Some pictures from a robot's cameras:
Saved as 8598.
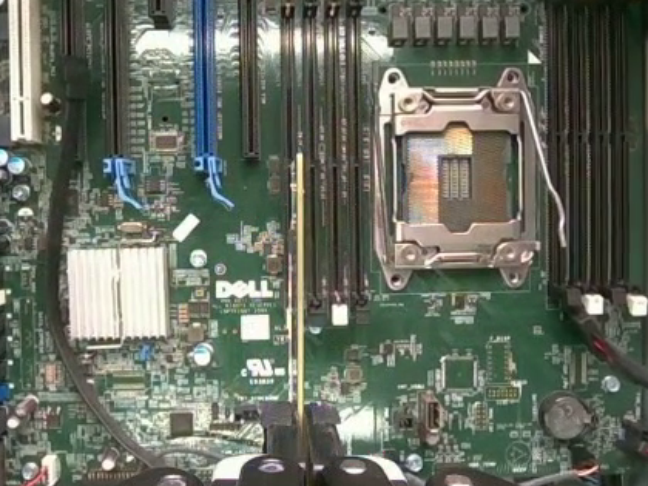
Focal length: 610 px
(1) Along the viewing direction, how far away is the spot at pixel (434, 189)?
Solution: Roughly 29.0 centimetres
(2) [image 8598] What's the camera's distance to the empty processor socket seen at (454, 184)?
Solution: Roughly 29.1 centimetres
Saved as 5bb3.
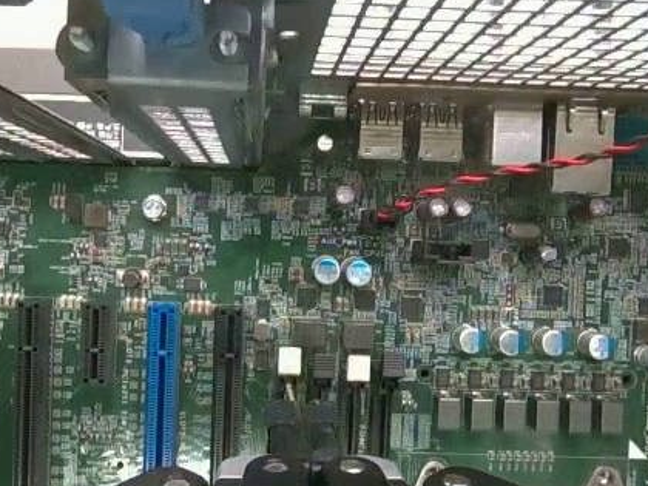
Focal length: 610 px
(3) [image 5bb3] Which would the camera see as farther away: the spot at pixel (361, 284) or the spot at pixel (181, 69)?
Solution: The spot at pixel (361, 284)
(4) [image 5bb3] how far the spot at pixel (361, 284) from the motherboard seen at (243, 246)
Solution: Roughly 3.9 centimetres
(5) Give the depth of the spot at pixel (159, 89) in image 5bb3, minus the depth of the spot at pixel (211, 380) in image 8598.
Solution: -20.0 centimetres
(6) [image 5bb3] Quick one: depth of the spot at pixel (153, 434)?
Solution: Roughly 18.5 centimetres
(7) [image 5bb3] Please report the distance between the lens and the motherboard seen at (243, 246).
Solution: Roughly 19.4 centimetres
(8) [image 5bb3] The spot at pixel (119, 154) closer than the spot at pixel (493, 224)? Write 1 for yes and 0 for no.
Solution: 1
